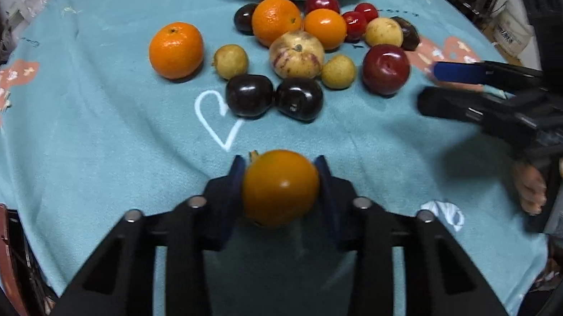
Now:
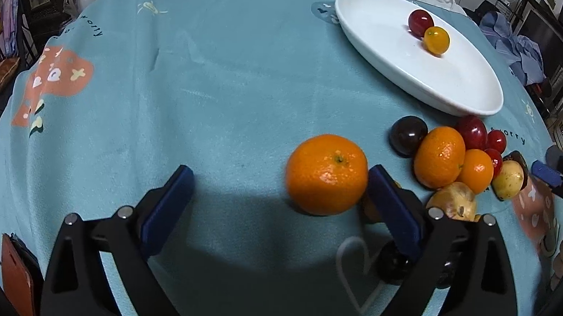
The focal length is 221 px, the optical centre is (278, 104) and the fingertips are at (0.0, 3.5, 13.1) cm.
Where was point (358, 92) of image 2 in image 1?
[213, 7]
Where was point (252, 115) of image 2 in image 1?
[138, 42]
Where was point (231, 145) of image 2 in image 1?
[124, 61]
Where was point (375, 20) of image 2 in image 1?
out of view
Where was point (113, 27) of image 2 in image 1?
[46, 35]
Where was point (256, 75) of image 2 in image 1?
[142, 21]
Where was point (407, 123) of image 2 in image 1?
[243, 9]
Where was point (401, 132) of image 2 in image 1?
[238, 15]
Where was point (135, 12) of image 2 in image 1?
[60, 17]
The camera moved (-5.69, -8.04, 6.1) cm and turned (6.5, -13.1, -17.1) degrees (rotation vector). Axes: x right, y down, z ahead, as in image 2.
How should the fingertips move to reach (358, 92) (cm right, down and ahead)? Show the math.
Same point in image 1: (213, 7)
Lens distortion: too large to triangulate
Depth: about 18.4 cm
Right of the camera: about 6.9 cm
Down from the camera: about -1.1 cm
Offset = (right, down, depth) - fingertips = (6.9, -1.1, 18.4) - (0.0, 3.5, 13.1) = (6.9, -4.6, 5.3) cm
Would the fingertips close on that exact spot? no
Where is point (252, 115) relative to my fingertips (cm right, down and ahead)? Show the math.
Same point in image 1: (138, 42)
Lens distortion: too large to triangulate
Depth: about 15.7 cm
Right of the camera = (x - centre x) * depth / focal length = (252 - 278) * 15.7 / 221 = -1.8 cm
Down from the camera = (y - centre y) * depth / focal length = (115 - 104) * 15.7 / 221 = 0.8 cm
Offset = (right, down, depth) - fingertips = (-1.8, 0.8, 15.7) - (0.0, 3.5, 13.1) = (-1.8, -2.7, 2.6) cm
Would the fingertips close on that exact spot? no
